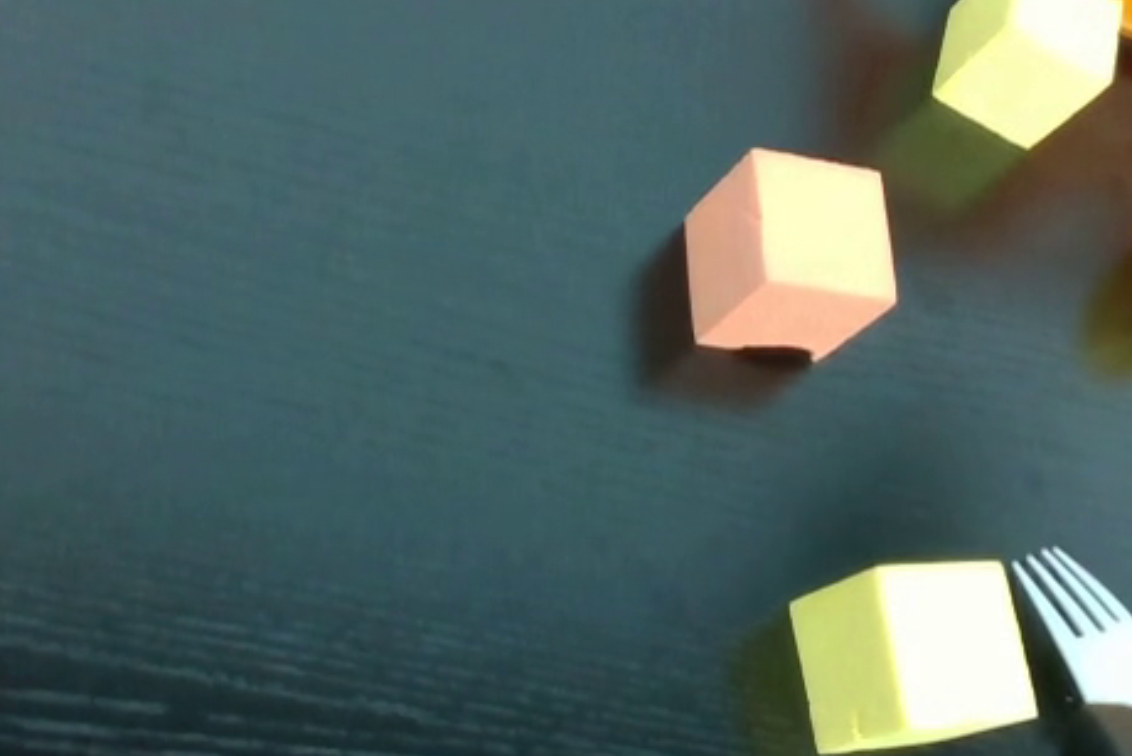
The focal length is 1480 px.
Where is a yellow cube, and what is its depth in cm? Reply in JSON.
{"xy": [909, 651], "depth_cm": 32.5}
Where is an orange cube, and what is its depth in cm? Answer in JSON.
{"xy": [788, 240], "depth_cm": 34.7}
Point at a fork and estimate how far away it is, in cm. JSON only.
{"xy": [1116, 666], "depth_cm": 37.6}
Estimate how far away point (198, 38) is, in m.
0.347
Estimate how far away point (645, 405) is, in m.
0.361
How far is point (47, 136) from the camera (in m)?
0.323
